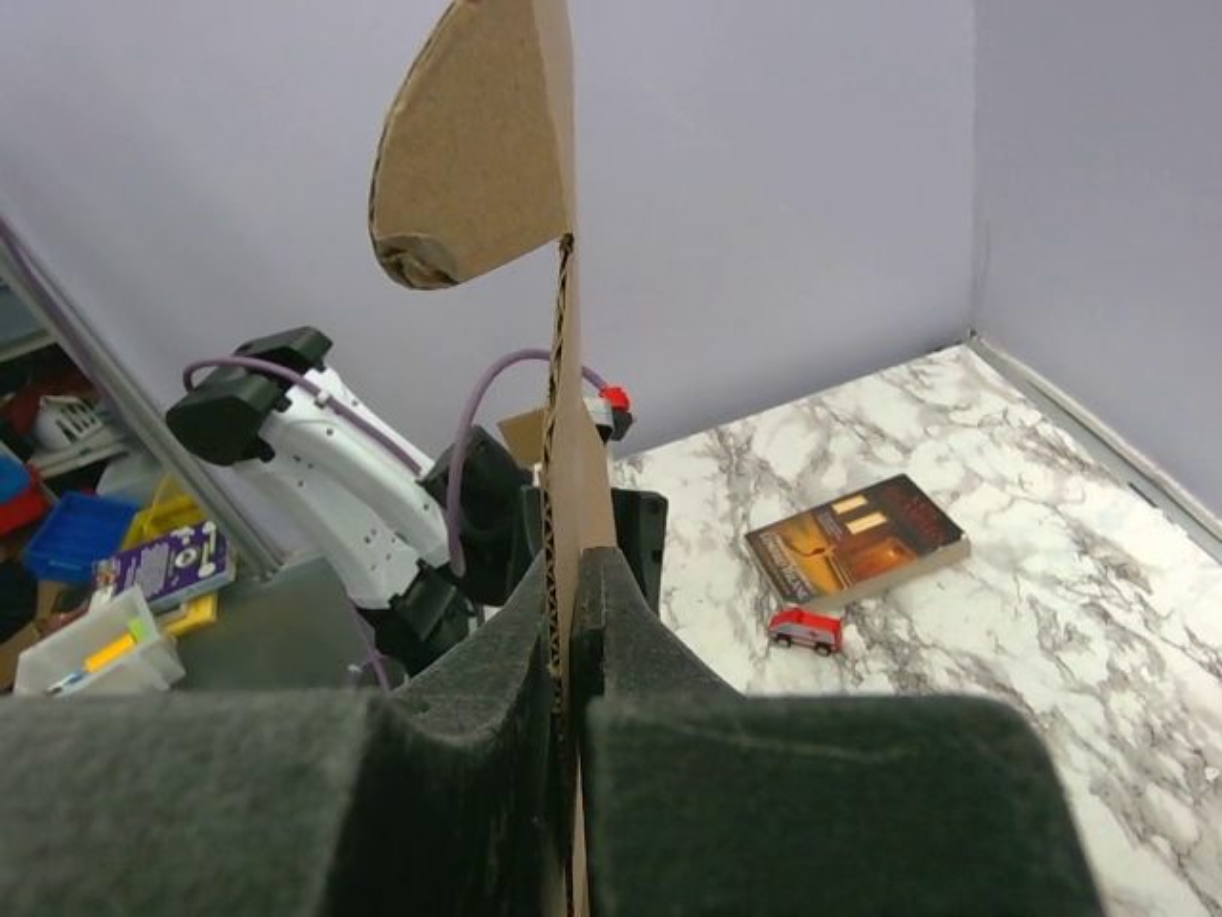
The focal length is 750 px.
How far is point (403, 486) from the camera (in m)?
0.59
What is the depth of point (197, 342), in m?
0.85
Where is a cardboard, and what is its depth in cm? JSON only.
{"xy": [472, 190], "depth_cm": 12.4}
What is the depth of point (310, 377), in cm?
57.8
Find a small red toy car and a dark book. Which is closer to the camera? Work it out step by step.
Small red toy car: at (804, 629), depth ≈ 71.4 cm
Dark book: at (833, 554), depth ≈ 78.6 cm
Compare the depths: 71.4 < 78.6
Closer: small red toy car
